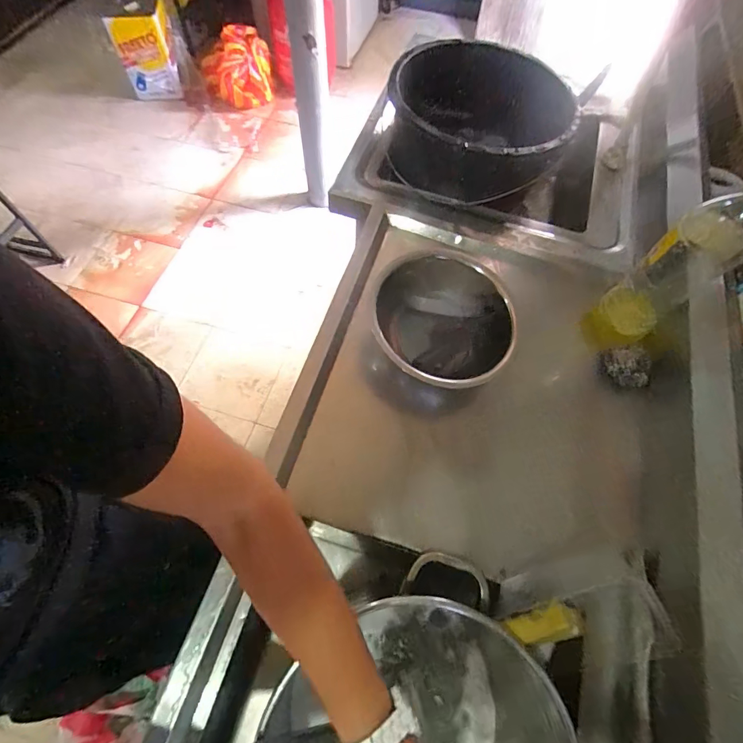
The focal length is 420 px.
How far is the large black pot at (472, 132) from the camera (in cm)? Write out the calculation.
Edges: (394, 121), (580, 121)
True size ~ 35.9 cm
Size in pixels = 580 - 394 = 186 px
Distance = focal length * true size / size in pixels = 420 * 35.9 / 186 = 81.1 cm
